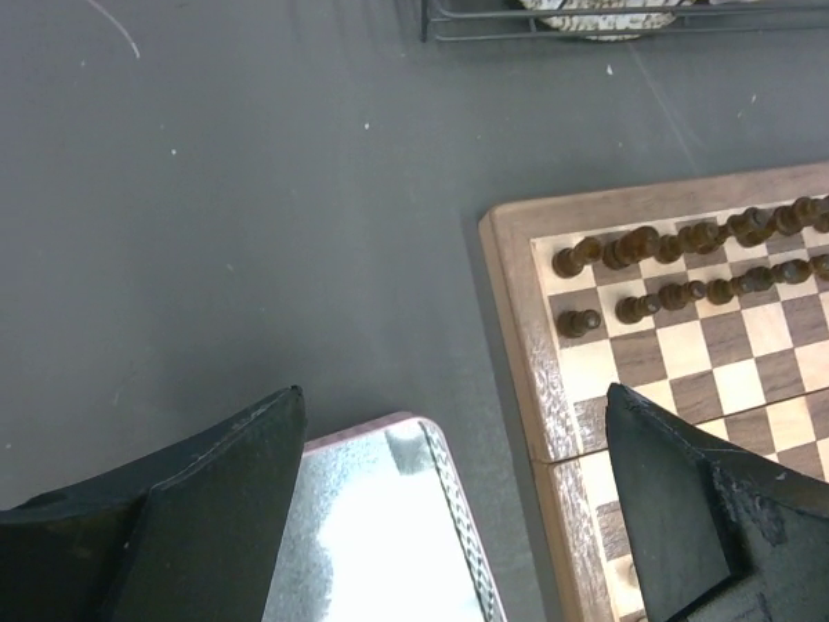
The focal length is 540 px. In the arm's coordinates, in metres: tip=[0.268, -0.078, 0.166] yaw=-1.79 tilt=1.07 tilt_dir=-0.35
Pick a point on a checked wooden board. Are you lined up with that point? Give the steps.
Checked wooden board: pixel (775, 371)
Going straight down, the gripper lands at: (399, 413)
Offset right in the image ≈ 0.231 m
Offset up in the image ≈ 0.027 m
Image right, in the arm's axes = (cos(yaw), sin(yaw)) = (cos(-1.79), sin(-1.79)) = (-0.217, -0.976)
Image up, in the arm's axes = (-sin(yaw), cos(yaw)) = (0.976, -0.217)
Move = offset right × image right + offset up × image up = 0.231 × (-0.217, -0.976) + 0.027 × (0.976, -0.217) = (-0.024, -0.231) m
Target = tip + move = (0.268, -0.078) + (-0.024, -0.231) = (0.244, -0.309) m
Length of the move = √((-0.024)² + (-0.231)²) = 0.232 m
Lined up (within 0.02 m)? 0.232 ≥ 0.02, so no
